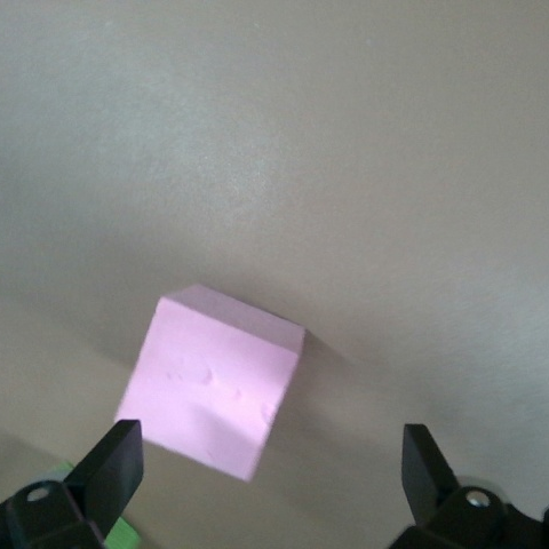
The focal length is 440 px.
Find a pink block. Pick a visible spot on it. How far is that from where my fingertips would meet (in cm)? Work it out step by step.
Where the fingertips would meet: at (273, 447), depth: about 16.4 cm
Pink block: at (217, 363), depth: about 18.4 cm
Ahead = object depth - fingertip depth = 18.4 - 16.4 = 2.0 cm
Right of the fingertips: about -2.4 cm
Down from the fingertips: about -2.7 cm
Distance = sqrt(ahead^2 + right^2 + down^2) = sqrt(2.0^2 + (-2.4)^2 + (-2.7)^2) = 4.1 cm
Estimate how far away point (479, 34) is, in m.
0.227
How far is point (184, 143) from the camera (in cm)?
23.5
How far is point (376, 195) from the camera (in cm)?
23.5
